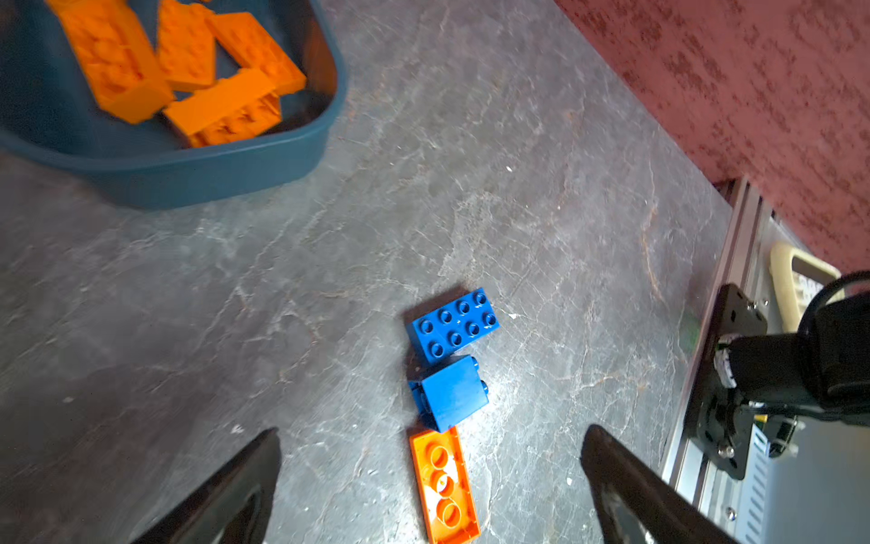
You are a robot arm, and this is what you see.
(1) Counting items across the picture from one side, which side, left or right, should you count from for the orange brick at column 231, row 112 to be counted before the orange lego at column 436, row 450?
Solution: left
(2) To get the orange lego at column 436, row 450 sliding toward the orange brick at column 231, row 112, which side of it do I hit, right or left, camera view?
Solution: right
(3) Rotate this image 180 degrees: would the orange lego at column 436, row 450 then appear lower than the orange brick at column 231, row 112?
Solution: no
